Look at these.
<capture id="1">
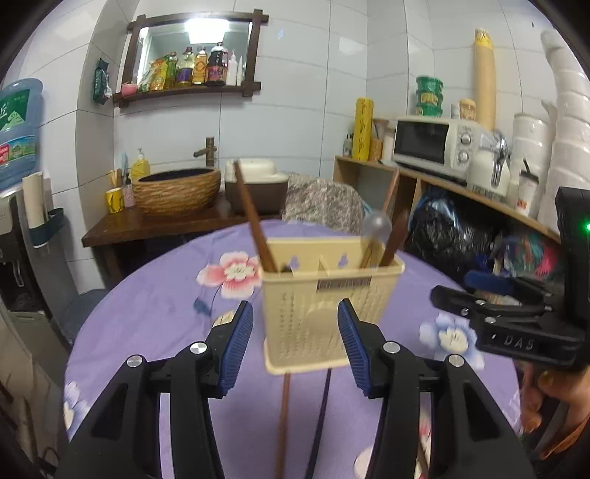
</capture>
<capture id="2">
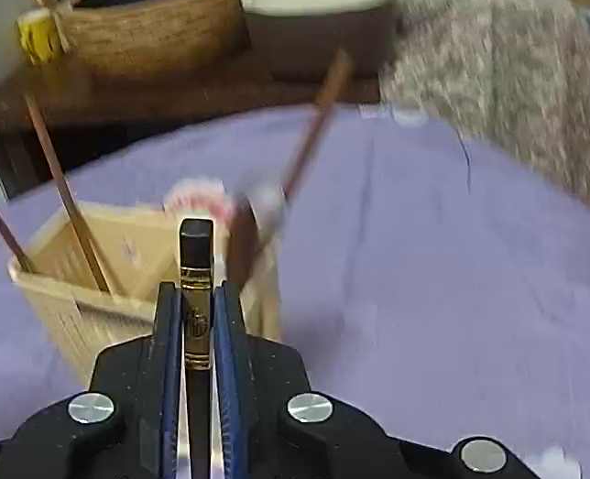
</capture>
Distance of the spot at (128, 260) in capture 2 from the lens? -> approximately 34.7 centimetres
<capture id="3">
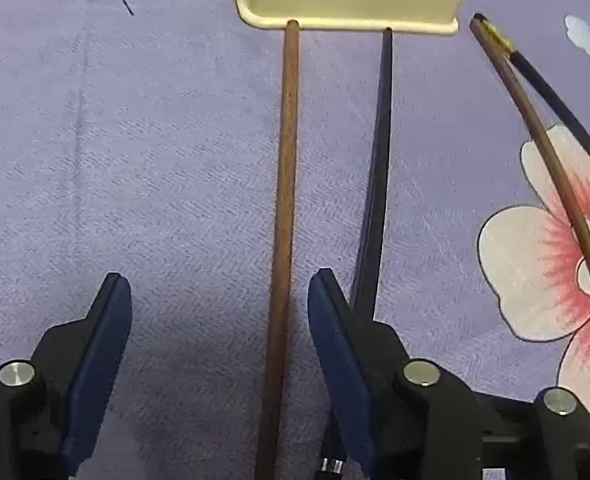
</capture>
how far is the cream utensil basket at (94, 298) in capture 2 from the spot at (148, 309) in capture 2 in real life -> approximately 3.1 centimetres
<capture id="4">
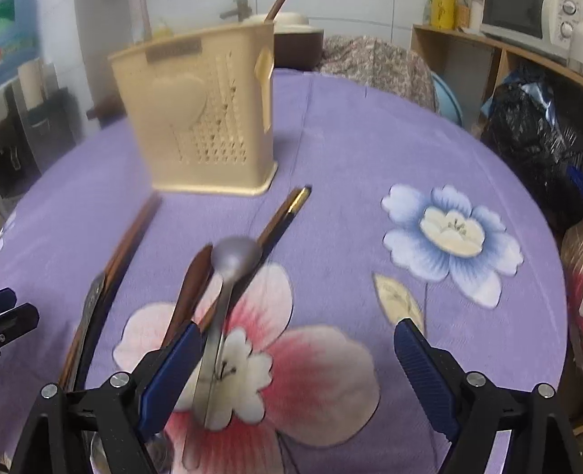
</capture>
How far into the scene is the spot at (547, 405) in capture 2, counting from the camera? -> approximately 35.7 centimetres
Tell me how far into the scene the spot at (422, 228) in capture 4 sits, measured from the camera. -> approximately 21.9 centimetres
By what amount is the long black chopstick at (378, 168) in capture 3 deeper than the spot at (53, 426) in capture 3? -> approximately 12.2 centimetres
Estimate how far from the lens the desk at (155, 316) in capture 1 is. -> approximately 30.6 centimetres
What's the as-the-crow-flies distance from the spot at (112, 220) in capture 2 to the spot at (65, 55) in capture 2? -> approximately 97.5 centimetres
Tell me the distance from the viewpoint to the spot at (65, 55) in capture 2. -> approximately 113.2 centimetres
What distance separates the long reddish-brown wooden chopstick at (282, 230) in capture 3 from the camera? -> approximately 16.8 centimetres
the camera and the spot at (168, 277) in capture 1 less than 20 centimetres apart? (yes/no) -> no
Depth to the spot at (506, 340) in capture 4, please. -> approximately 14.0 centimetres
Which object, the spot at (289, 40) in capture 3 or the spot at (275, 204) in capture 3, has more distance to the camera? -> the spot at (289, 40) in capture 3
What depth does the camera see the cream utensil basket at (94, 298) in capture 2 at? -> approximately 27.1 centimetres
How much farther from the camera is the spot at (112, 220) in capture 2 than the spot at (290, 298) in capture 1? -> 13.7 centimetres
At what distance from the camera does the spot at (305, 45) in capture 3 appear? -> approximately 22.8 centimetres
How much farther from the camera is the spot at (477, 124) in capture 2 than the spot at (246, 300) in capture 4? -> 61.6 centimetres
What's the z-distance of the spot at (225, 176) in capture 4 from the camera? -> approximately 24.9 centimetres
